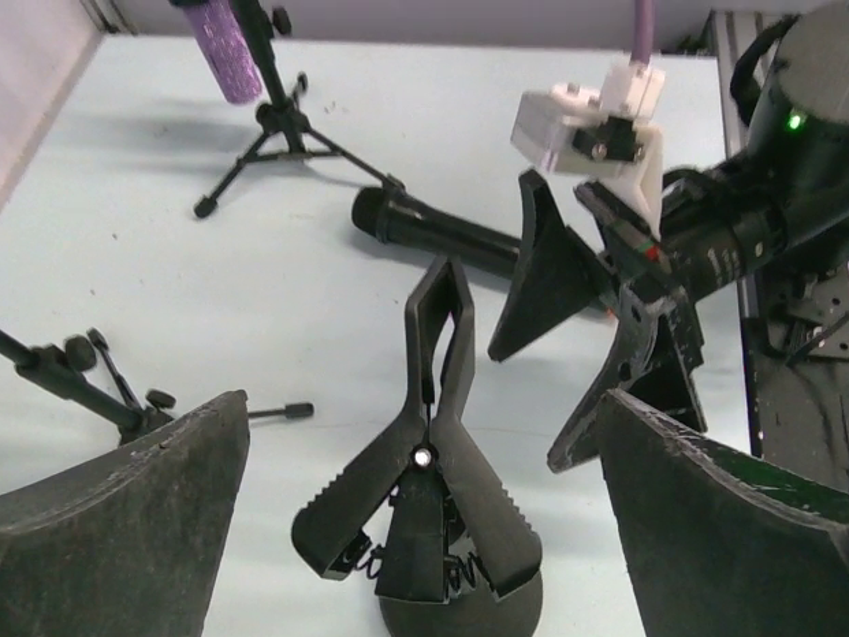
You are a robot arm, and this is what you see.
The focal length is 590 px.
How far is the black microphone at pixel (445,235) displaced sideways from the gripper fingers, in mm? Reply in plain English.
The side offset from the fingertips to the black microphone at pixel (445,235) works out to 16 millimetres to the right.
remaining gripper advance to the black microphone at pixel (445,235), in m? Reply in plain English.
Measured along the approach axis, the fingertips are short of the black microphone at pixel (445,235) by 0.295 metres.
